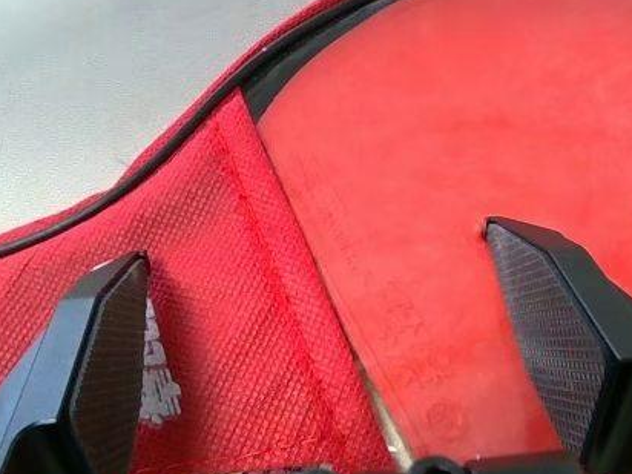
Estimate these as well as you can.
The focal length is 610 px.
Question: Please report the distance between the lens and the surface at (258, 198).
Options: 13.4 centimeters | 7.9 centimeters
Answer: 13.4 centimeters

Question: distance camera the surface at (243, 221)
Options: 6.1 centimeters | 2.8 centimeters | 13.3 centimeters
Answer: 13.3 centimeters

Question: closer one? the surface at (329, 51) / the soft case near (190, 364)
Options: the surface at (329, 51) | the soft case near (190, 364)
Answer: the soft case near (190, 364)

Question: How much distance separates the camera from the paddle near (574, 164)?
Options: 13.1 centimeters | 6.9 centimeters | 3.6 centimeters | 1.9 centimeters
Answer: 13.1 centimeters

Question: Depth of the surface at (212, 427) from the viewer?
Options: 11.6 centimeters | 20.2 centimeters
Answer: 11.6 centimeters

Question: How far from the camera would you say the surface at (576, 169) is?
Options: 13.1 centimeters | 6.9 centimeters
Answer: 13.1 centimeters

